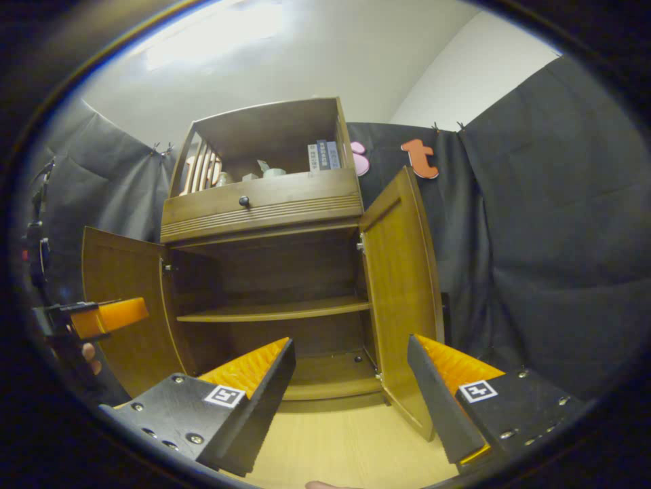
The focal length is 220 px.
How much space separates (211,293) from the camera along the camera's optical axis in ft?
2.338

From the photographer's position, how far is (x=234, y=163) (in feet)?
3.106

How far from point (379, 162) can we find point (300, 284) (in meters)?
0.732

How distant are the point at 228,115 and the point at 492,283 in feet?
4.705

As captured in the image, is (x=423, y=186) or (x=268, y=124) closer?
(x=268, y=124)

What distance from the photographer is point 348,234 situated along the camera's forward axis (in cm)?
64.3

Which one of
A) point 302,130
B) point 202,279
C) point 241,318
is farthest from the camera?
point 302,130

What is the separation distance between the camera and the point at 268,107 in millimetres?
664

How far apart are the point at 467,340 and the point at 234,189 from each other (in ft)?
3.826

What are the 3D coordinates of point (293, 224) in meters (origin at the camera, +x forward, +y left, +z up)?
(0.506, 0.076, 0.053)

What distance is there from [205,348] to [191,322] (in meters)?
0.115

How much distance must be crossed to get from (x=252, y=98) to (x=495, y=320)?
8.981 ft

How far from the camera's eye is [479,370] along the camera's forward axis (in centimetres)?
7.4

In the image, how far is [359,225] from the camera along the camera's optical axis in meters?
0.508

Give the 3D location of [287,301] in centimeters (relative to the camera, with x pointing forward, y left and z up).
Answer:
(79.8, 15.0, -24.3)

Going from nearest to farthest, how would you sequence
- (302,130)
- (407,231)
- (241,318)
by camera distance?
1. (407,231)
2. (241,318)
3. (302,130)

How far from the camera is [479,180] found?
0.904m

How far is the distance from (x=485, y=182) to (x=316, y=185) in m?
0.927

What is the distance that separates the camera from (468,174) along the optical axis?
0.934m

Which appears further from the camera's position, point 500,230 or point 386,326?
point 500,230

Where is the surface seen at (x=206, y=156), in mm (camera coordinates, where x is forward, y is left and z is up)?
(804, 546, 445)

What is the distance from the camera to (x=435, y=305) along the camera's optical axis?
0.654 feet

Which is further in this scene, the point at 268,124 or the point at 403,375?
the point at 268,124
